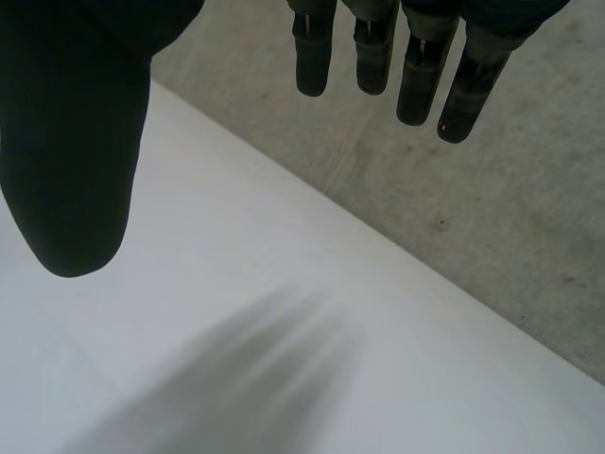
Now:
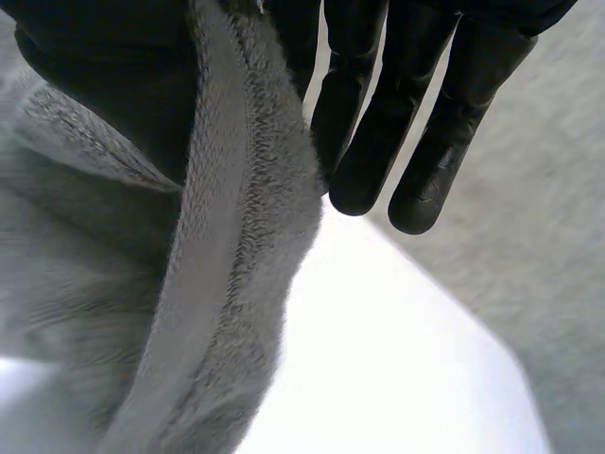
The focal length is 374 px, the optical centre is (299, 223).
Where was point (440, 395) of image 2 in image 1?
out of view
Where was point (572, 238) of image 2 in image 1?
out of view
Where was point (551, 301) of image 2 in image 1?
out of view
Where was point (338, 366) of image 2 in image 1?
out of view
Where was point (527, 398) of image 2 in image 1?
out of view
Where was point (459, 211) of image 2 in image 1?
[569, 270]
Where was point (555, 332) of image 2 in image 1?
out of view
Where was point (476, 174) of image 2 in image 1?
[583, 228]
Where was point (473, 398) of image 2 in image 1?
out of view
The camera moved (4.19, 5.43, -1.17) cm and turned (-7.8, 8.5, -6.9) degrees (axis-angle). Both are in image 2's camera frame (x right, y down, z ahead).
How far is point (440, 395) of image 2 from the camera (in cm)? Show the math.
In image 1: out of view, so can't triangulate
Depth by eye ~ 39.3 cm
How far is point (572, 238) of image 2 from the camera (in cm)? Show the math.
In image 1: out of view, so can't triangulate
Depth by eye ~ 57.4 cm
